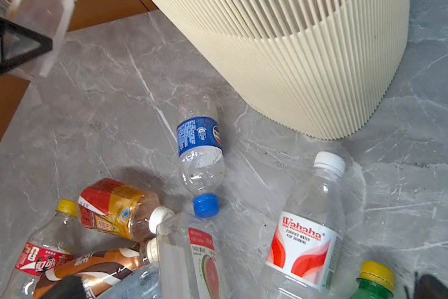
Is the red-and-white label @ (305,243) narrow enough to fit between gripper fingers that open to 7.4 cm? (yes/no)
yes

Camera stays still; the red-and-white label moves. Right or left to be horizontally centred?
left

